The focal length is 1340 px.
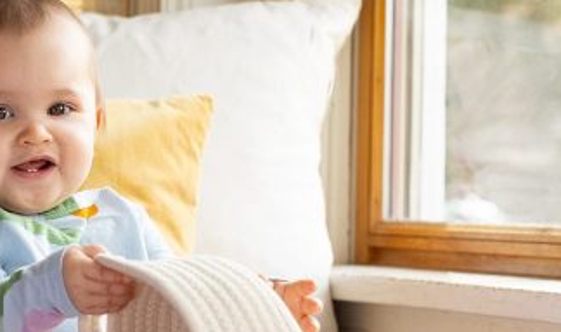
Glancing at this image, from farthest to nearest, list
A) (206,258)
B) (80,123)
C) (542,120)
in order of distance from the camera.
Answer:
(542,120) → (80,123) → (206,258)

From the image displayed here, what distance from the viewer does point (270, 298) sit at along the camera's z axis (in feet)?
3.34

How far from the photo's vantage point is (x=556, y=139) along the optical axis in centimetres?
178

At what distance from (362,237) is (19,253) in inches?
36.9

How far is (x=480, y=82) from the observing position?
75.2 inches

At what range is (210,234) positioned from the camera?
1737 millimetres

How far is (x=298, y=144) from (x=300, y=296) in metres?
0.74

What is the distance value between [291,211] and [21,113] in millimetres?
661

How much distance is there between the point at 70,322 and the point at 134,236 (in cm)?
14

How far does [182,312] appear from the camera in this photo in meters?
0.95

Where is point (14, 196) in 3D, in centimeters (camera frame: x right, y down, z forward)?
(-25, 3, 124)

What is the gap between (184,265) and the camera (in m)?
1.02

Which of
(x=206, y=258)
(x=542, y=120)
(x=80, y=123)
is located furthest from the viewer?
(x=542, y=120)

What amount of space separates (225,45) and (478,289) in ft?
1.60

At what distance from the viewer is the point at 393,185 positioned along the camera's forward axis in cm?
205

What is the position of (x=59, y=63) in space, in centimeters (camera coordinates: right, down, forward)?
(-20, -9, 123)

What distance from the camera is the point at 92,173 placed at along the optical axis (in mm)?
1530

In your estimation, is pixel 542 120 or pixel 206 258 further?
pixel 542 120

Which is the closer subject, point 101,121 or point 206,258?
point 206,258

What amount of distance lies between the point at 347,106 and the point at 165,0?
330 millimetres

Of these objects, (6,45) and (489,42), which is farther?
(489,42)

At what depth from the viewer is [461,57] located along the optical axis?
1.95m

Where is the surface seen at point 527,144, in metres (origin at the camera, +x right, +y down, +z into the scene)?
(0.33, -0.03, 1.83)
